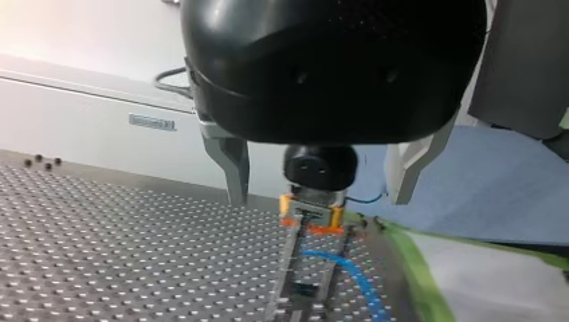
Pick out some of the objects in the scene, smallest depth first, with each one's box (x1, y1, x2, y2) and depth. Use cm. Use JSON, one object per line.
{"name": "white green cloth", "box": [386, 224, 569, 322], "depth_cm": 54.6}
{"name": "blue cloth", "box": [348, 127, 569, 244], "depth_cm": 87.6}
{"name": "white drawer cabinet", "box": [0, 79, 286, 197], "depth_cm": 108.4}

